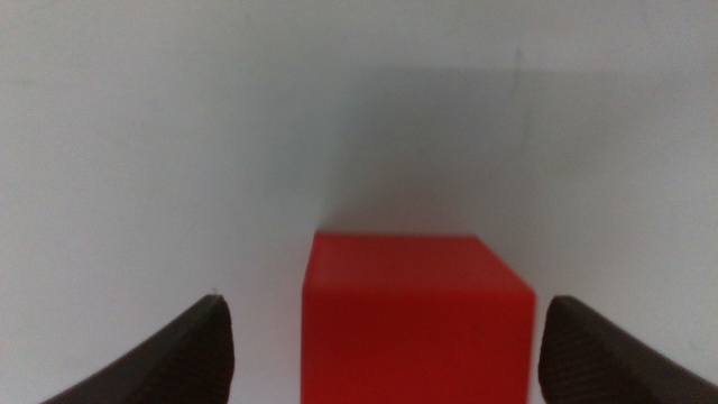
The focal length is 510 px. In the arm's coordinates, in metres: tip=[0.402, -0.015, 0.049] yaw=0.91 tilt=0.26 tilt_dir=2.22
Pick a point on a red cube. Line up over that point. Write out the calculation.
Red cube: at (415, 314)
Where the gripper would land: (382, 341)
Gap right in the image ≈ 0.005 m
Gap up in the image ≈ 0.010 m
Image right, in the arm's axes = (cos(yaw), sin(yaw)) = (cos(0.91), sin(0.91)) = (0.614, 0.790)
Image up, in the arm's axes = (-sin(yaw), cos(yaw)) = (-0.790, 0.614)
Move = gap right * image right + gap up * image up = 0.005 * (0.614, 0.790) + 0.010 * (-0.790, 0.614) = (-0.005, 0.010) m
Target = tip + move = (0.402, -0.015) + (-0.005, 0.010) = (0.397, -0.005) m
Length of the move = sqrt((-0.005)^2 + 0.010^2) = 0.011 m
Lined up before the move (within 0.02 m)? 0.011 < 0.02, so yes
